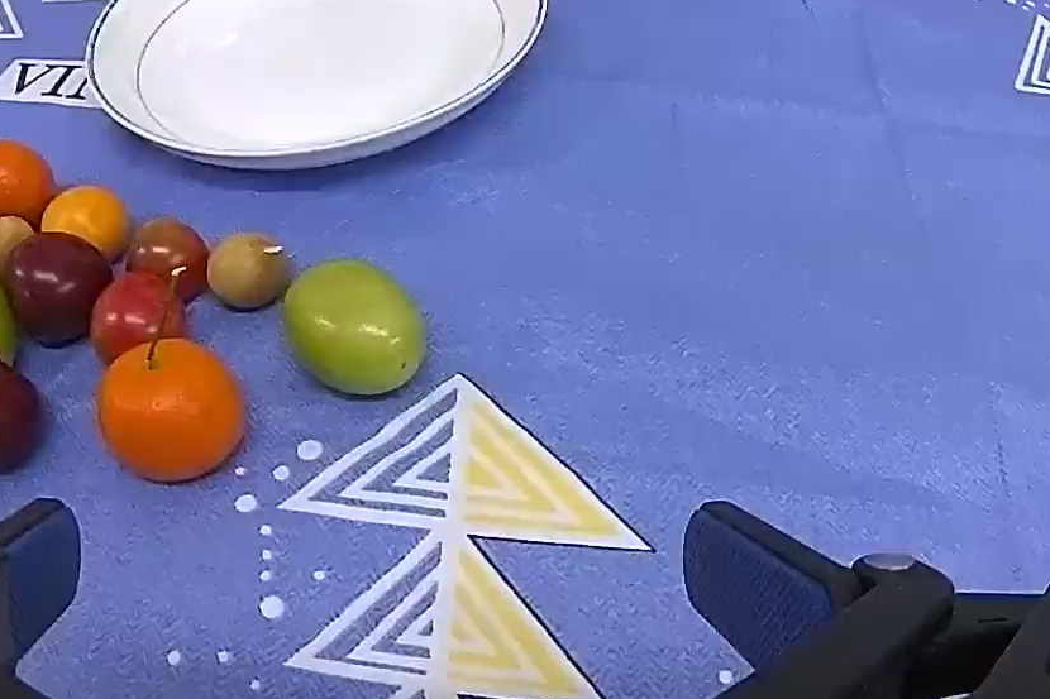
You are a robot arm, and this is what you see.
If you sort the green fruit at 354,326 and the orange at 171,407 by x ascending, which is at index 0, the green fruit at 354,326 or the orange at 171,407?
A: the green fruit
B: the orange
B: the orange
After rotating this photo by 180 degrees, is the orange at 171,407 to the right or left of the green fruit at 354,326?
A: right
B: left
A: right
